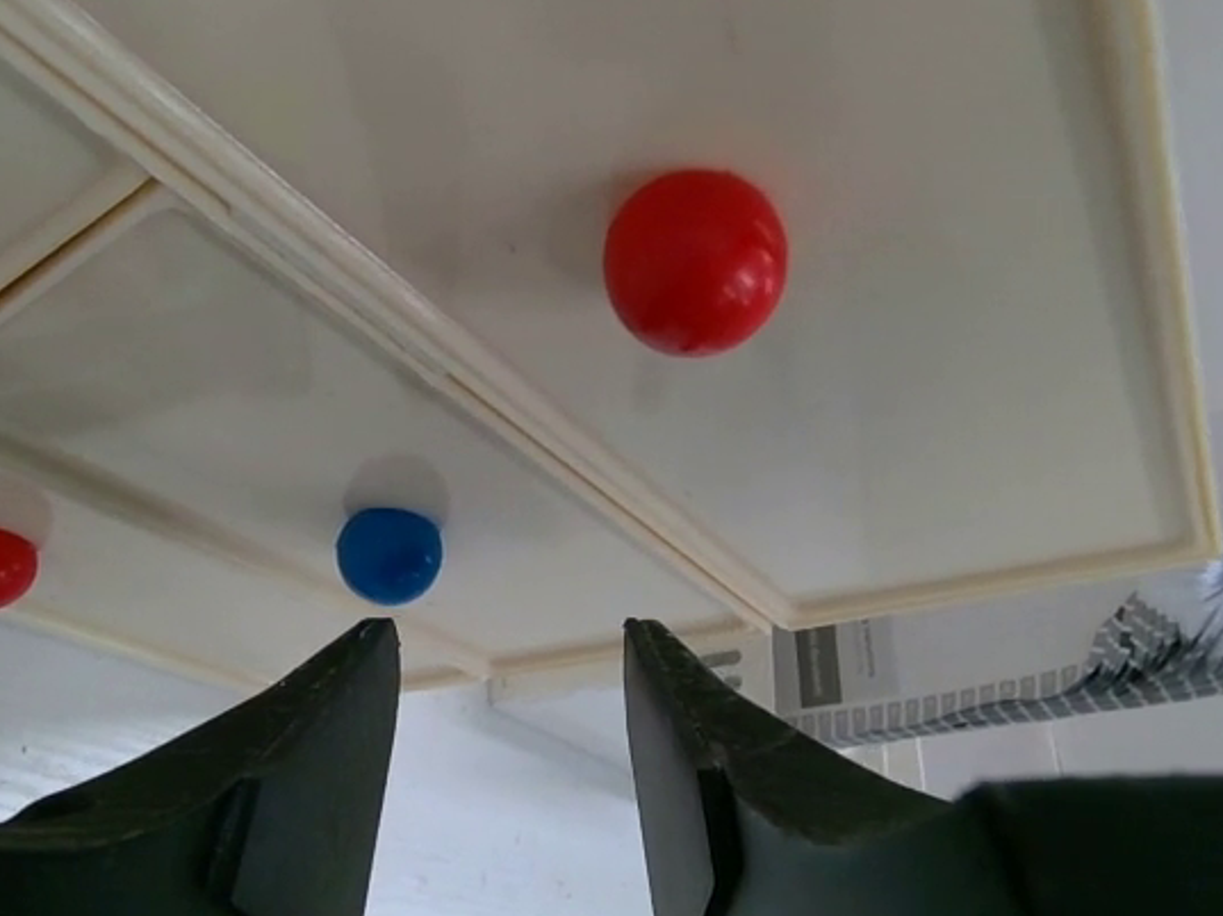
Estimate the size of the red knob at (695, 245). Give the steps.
True size ≈ 1.8 cm
Edge pixels: (695, 172), (695, 356)
Apparent size = 356 − 172 = 184 px
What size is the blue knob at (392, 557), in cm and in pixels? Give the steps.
True size ≈ 1.9 cm
Edge pixels: (338, 557), (442, 557)
Apparent size = 442 − 338 = 104 px
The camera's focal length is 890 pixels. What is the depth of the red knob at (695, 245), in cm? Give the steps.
Depth = focal length × true size ÷ apparent size = 890 × 1.8 ÷ 184 = 8.7 cm
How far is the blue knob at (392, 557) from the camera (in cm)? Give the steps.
Depth = focal length × true size ÷ apparent size = 890 × 1.9 ÷ 104 = 16.3 cm
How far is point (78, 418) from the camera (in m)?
0.14
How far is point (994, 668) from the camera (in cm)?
34.5
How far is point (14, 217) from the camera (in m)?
0.10
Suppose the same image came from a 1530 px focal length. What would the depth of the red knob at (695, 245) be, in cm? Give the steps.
Depth = focal length × true size ÷ apparent size = 1530 × 1.8 ÷ 184 = 15.0 cm
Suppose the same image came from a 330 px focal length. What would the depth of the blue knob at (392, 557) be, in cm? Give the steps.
Depth = focal length × true size ÷ apparent size = 330 × 1.9 ÷ 104 = 6.0 cm
